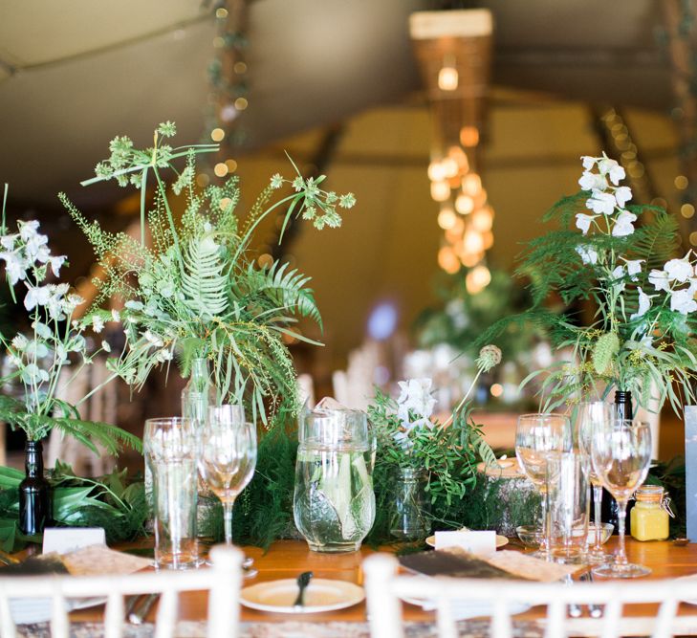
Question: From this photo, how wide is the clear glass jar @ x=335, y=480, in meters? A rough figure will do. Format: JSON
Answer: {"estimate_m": 0.1}

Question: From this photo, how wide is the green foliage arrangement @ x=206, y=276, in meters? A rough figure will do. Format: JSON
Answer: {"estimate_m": 0.4}

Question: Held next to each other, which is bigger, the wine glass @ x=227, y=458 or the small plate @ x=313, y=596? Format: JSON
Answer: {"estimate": "wine glass"}

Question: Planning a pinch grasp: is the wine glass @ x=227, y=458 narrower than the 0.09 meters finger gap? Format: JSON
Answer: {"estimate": true}

